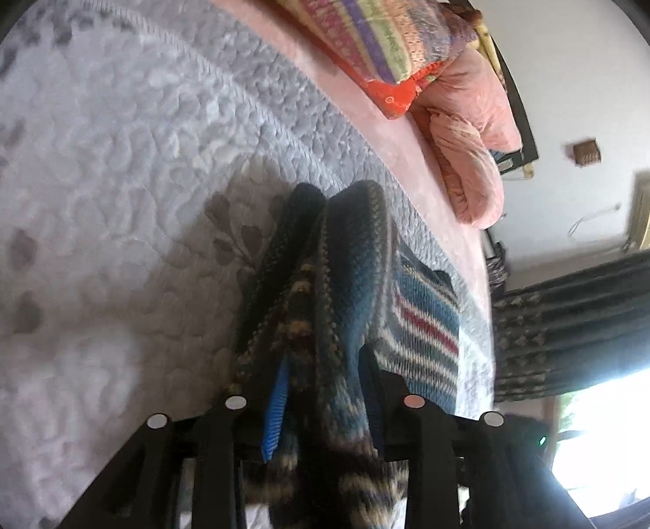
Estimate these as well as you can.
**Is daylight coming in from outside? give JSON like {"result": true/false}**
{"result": true}

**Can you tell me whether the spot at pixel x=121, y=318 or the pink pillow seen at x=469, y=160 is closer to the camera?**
The nearer one is the spot at pixel x=121, y=318.

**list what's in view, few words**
gripper, striped knit garment, quilted bed cover, pillows, curtain, window

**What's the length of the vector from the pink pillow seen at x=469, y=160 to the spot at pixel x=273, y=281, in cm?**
Estimated: 74.2 centimetres.

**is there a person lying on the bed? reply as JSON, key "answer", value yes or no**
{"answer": "no"}

